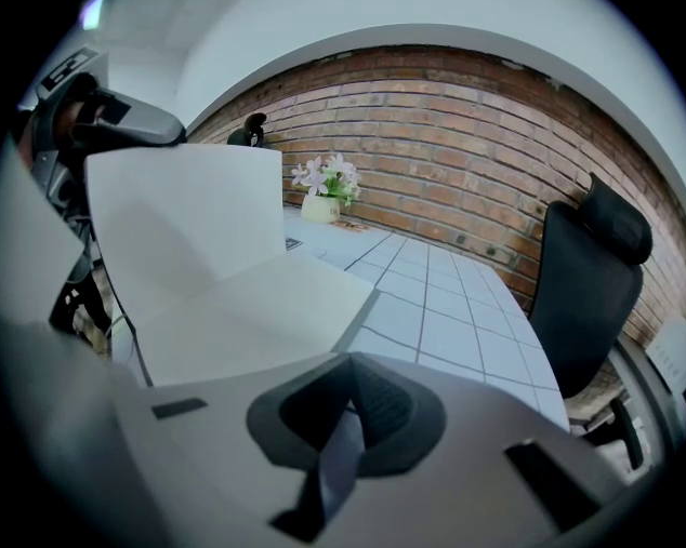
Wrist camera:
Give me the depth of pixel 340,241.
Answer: 349 millimetres.
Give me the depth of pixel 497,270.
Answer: 412 millimetres.
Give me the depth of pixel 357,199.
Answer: 574 millimetres.
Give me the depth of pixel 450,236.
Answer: 461 millimetres.
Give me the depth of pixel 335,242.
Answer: 340 millimetres.
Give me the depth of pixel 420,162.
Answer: 423 millimetres.
